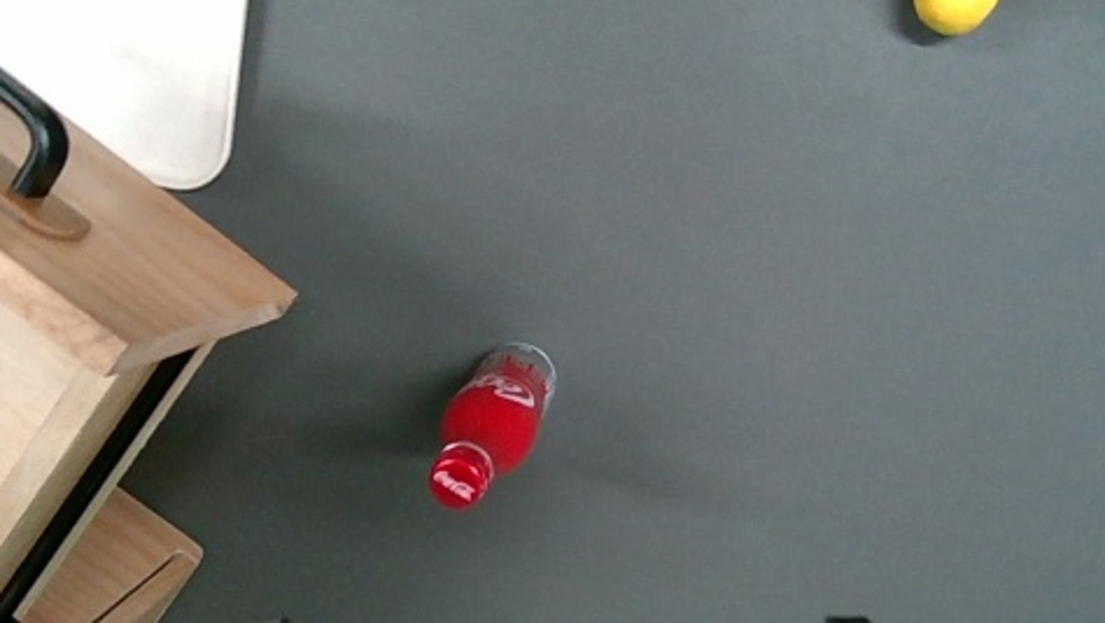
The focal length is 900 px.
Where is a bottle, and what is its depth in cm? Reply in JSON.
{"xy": [493, 418], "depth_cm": 49.1}
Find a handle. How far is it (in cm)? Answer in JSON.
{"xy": [38, 176], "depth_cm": 32.8}
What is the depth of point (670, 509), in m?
0.639
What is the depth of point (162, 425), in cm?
63.9
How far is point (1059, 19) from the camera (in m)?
0.560
